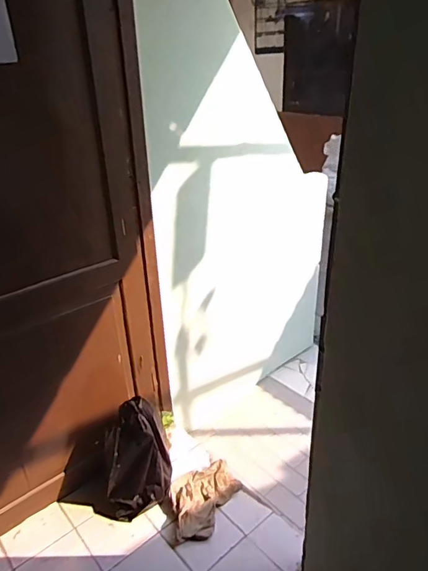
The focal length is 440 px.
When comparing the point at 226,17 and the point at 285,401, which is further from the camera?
the point at 285,401

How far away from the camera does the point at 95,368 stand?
1.564 meters

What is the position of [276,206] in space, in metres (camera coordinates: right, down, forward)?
(0.300, -0.381, 2.138)

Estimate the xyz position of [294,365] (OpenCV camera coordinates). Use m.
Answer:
(0.456, 0.452, 2.518)

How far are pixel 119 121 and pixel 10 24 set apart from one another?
37.6cm

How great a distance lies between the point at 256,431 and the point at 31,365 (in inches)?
47.07

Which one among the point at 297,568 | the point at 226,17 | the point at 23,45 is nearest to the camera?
the point at 23,45

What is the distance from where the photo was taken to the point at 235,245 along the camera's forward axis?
80.48 inches

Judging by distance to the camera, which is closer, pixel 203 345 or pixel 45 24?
pixel 45 24

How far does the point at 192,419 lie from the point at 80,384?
724 millimetres

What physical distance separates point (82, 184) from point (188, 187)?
0.452 metres

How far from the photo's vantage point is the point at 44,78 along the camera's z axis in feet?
3.867

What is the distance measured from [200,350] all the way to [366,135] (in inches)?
57.27

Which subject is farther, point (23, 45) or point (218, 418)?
point (218, 418)

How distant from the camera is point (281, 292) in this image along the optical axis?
237.0 centimetres

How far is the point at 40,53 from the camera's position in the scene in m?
1.149

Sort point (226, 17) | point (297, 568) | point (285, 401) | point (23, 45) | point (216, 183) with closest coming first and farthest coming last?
point (23, 45) < point (297, 568) < point (226, 17) < point (216, 183) < point (285, 401)

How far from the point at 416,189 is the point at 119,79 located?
3.158ft

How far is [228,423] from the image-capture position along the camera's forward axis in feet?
7.228

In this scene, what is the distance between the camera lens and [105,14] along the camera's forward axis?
1.225m

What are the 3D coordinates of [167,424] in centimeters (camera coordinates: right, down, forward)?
(-19.2, 57.0, 181.6)

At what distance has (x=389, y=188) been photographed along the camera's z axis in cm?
78.0

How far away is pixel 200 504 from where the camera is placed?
1.551m
